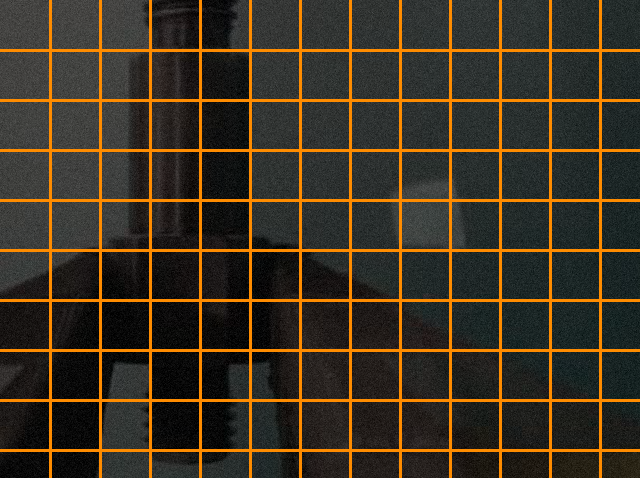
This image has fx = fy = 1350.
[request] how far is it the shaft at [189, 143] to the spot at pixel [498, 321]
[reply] 8.5 cm.
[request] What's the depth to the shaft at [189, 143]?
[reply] 15.6 cm.
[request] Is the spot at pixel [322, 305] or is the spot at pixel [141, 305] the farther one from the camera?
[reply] The spot at pixel [141, 305].
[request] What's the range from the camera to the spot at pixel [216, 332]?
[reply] 15.3 cm.
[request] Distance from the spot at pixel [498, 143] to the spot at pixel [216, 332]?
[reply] 9.7 cm.
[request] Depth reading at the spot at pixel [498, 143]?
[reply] 23.6 cm.
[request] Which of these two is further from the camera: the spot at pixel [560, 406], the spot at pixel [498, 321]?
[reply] The spot at pixel [498, 321].
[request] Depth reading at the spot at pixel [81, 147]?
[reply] 24.4 cm.
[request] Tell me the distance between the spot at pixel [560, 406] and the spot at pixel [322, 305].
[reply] 4.1 cm.
